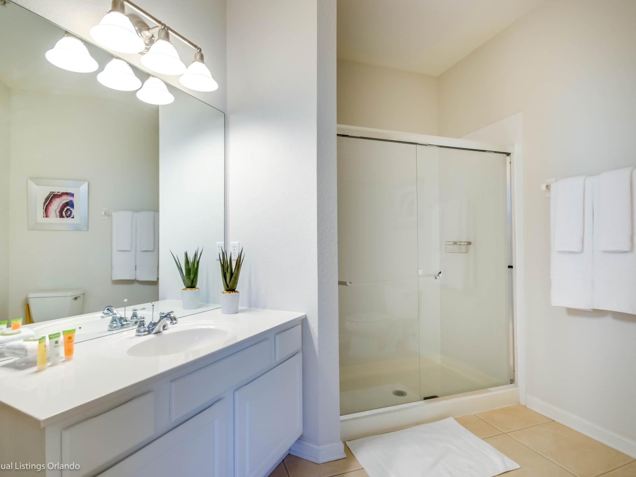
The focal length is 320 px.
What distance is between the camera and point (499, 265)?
2332 millimetres

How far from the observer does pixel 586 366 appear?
73.2 inches

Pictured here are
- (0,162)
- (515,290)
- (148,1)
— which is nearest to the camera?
(0,162)

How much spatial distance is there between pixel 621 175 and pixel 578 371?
116 cm

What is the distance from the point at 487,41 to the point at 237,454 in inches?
126

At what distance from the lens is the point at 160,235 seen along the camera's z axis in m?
1.55

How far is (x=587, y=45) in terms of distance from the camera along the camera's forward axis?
1.84 m

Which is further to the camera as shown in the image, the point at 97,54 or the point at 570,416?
the point at 570,416

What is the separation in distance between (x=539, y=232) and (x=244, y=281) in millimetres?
1965

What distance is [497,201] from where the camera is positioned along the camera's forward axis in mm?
2336

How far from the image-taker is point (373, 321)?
199cm

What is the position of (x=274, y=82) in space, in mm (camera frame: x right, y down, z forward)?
(-248, -877, 1778)

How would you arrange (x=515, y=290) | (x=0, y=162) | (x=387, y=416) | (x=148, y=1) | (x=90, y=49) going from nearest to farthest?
(x=0, y=162), (x=90, y=49), (x=148, y=1), (x=387, y=416), (x=515, y=290)

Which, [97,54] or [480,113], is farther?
[480,113]

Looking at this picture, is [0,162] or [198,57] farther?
[198,57]

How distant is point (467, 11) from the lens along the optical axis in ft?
7.30

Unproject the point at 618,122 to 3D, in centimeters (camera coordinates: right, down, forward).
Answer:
(163, -63, 171)

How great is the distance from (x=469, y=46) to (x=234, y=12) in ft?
6.28

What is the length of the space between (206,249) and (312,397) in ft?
3.26

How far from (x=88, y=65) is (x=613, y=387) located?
299cm

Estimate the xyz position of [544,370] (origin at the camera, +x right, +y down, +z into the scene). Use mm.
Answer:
(1509, 879, 2104)

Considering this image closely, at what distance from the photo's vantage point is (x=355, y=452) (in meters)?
1.68

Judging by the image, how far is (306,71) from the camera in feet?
5.52
